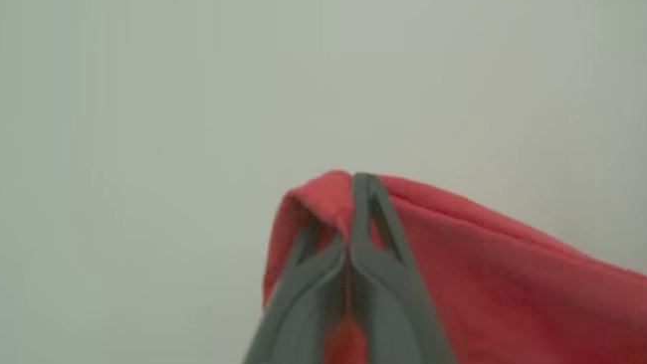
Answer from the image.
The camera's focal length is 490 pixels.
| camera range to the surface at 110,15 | 0.421 m. |
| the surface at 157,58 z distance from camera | 0.438 m. |
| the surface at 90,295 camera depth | 0.356 m. |
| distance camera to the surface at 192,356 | 0.386 m. |
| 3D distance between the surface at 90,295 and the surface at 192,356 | 0.092 m. |
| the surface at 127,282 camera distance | 0.371 m. |
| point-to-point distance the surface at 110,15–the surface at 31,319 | 0.256 m. |
